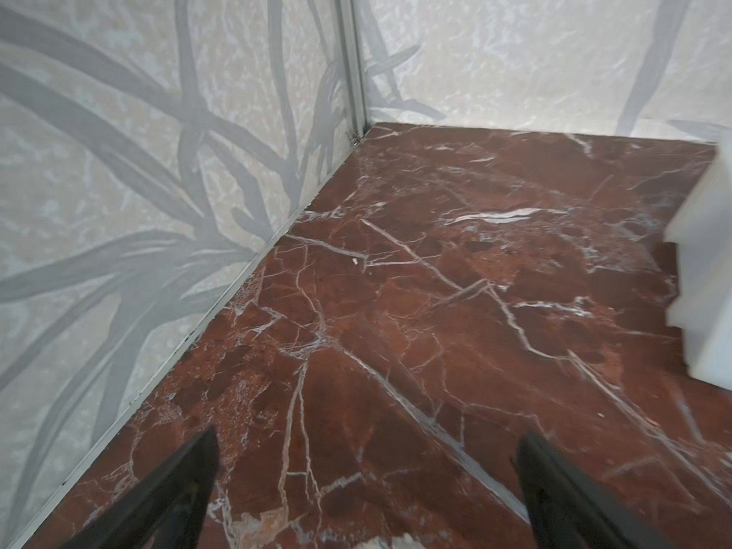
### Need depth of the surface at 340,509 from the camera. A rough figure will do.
18 cm

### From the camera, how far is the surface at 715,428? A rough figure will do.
18 cm

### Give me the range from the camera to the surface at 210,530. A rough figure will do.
18 cm

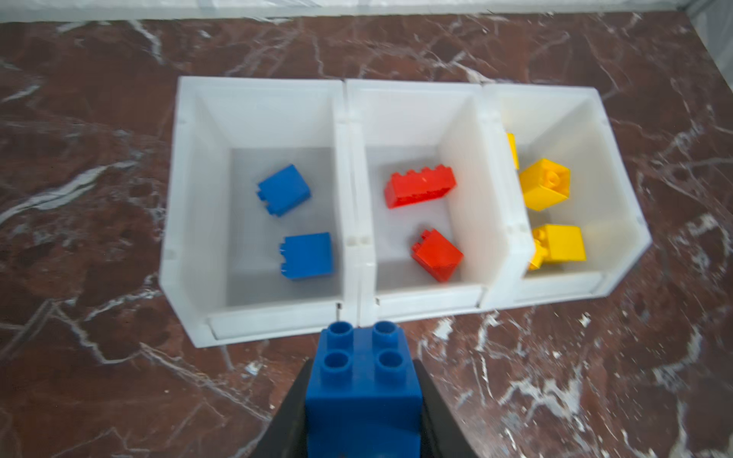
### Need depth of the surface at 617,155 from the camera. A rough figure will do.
23 cm

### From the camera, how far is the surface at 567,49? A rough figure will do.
37 cm

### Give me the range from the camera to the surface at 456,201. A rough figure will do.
26 cm

